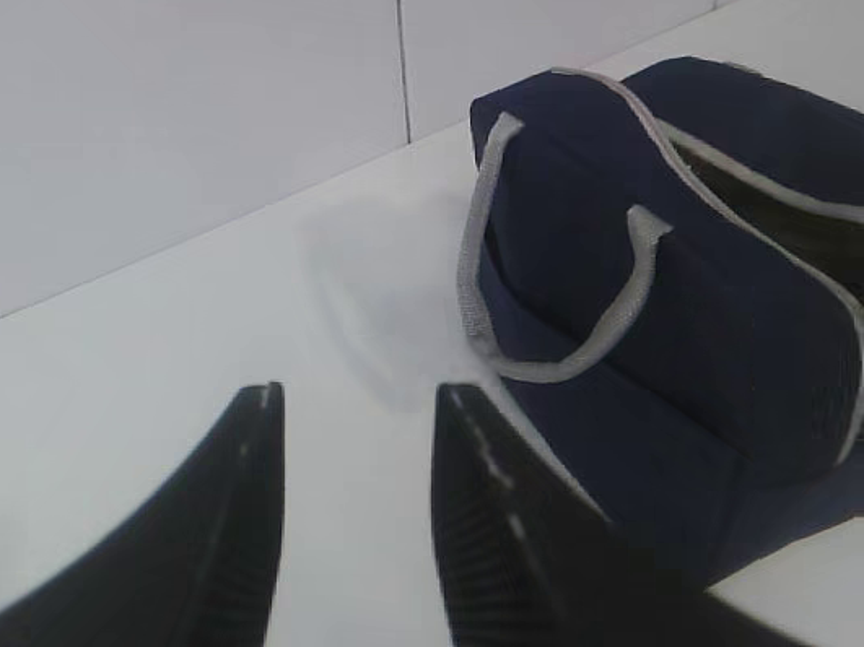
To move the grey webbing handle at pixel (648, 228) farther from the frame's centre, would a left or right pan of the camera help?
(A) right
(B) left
B
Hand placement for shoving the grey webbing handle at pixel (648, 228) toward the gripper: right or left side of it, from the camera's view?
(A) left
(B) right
B
